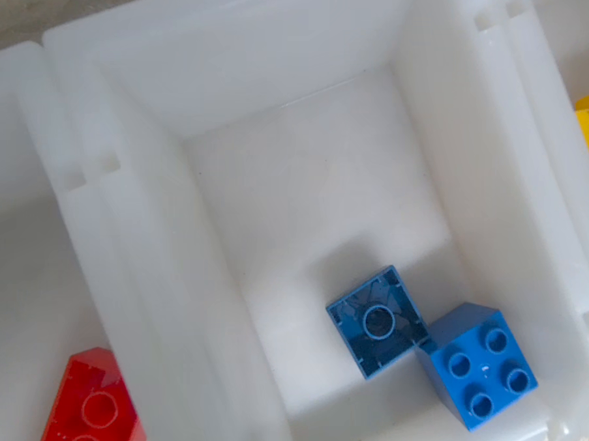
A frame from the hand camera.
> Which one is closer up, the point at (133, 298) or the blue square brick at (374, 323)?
point at (133, 298)
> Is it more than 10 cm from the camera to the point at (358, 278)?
yes
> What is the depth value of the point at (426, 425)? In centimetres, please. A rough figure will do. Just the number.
17
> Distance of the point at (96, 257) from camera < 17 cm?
yes
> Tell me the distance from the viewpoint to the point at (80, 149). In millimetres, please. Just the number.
128
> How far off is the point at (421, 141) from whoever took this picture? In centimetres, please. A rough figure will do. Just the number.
20
